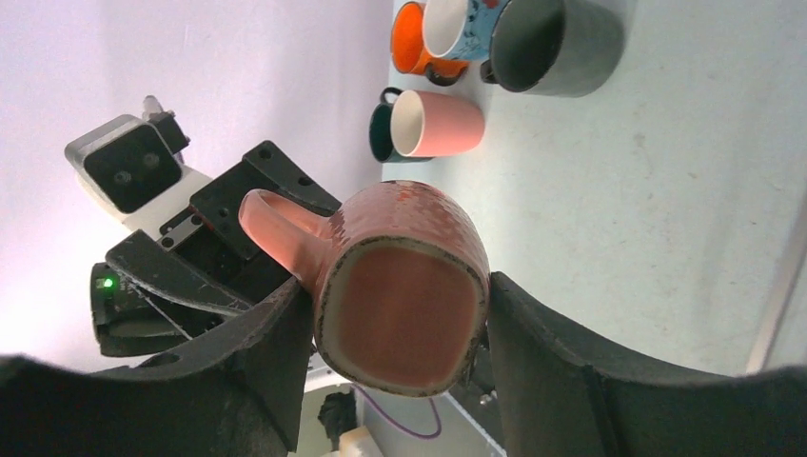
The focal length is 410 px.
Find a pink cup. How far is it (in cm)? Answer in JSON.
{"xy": [438, 121], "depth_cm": 49.3}
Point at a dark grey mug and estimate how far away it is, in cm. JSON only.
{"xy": [539, 56], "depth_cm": 42.6}
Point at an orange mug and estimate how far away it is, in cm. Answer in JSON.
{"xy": [413, 61], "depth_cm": 54.6}
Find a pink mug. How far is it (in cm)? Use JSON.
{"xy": [387, 259], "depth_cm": 10.8}
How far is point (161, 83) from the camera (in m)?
0.651
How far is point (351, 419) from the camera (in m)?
0.992
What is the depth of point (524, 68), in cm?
41.4
